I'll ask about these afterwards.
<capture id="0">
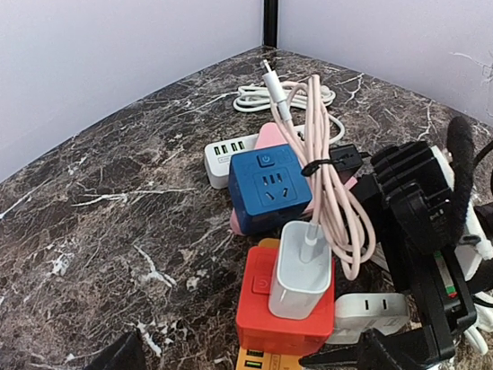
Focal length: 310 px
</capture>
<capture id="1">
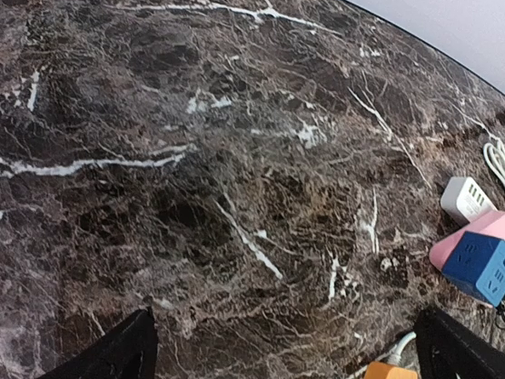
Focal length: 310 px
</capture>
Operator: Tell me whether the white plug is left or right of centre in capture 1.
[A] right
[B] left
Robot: A
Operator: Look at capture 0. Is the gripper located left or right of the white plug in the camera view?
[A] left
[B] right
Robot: A
